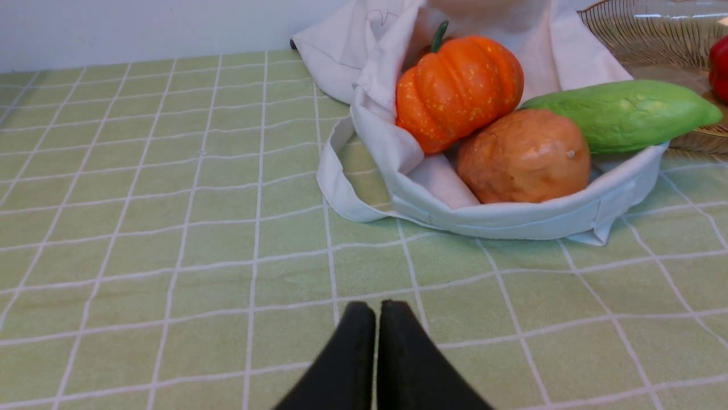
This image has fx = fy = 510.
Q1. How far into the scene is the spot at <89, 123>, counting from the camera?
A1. Around 17.9 in.

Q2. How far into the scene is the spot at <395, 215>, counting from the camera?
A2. Around 12.6 in.

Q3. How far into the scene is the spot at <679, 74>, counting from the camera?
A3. Around 17.8 in.

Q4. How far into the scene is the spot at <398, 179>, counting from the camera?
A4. Around 11.1 in.

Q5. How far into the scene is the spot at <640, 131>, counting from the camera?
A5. Around 11.3 in.

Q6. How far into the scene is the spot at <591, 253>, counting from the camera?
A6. Around 11.9 in.

